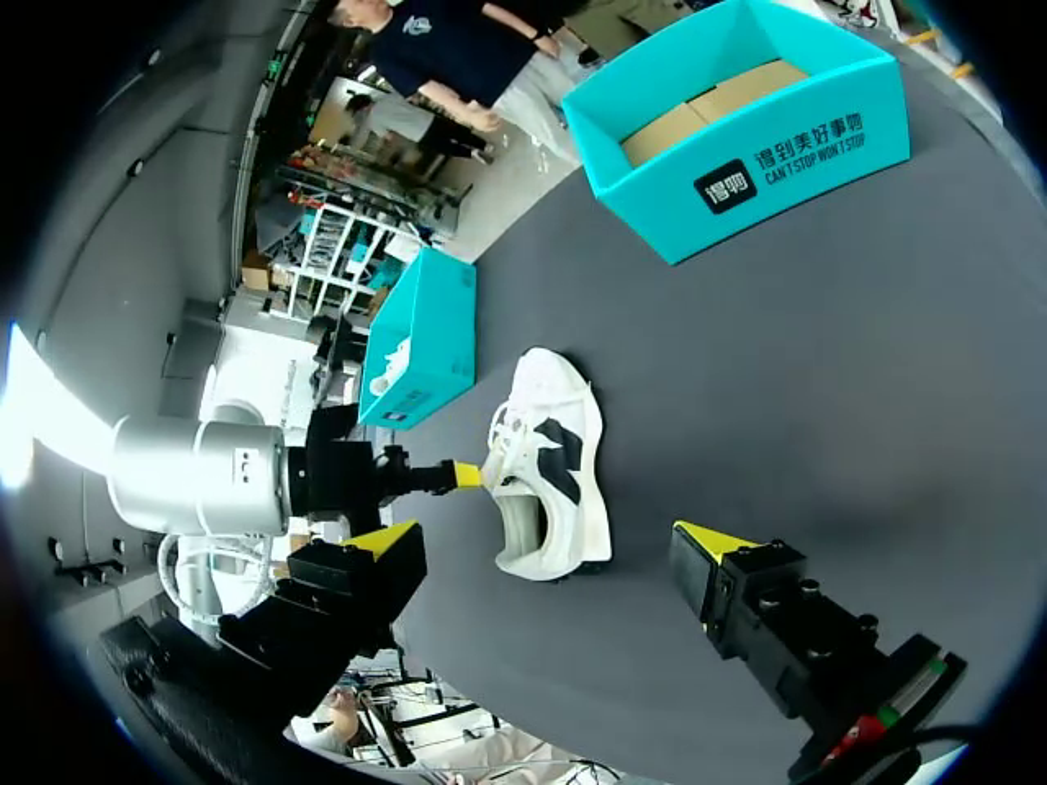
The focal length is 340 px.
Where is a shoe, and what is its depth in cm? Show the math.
Pixel: (543, 440)
Edges: (482, 469), (595, 460)
Size in pixels = √((595 − 482)² + (469 − 460)²) = 113 px
True size ≈ 12.9 cm
Depth = focal length × true size / size in pixels = 340 × 12.9 / 113 = 38.8 cm
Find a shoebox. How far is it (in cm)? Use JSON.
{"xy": [431, 306], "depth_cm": 62.0}
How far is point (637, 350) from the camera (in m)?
0.39
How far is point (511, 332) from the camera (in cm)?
58.3
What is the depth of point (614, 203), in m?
0.28
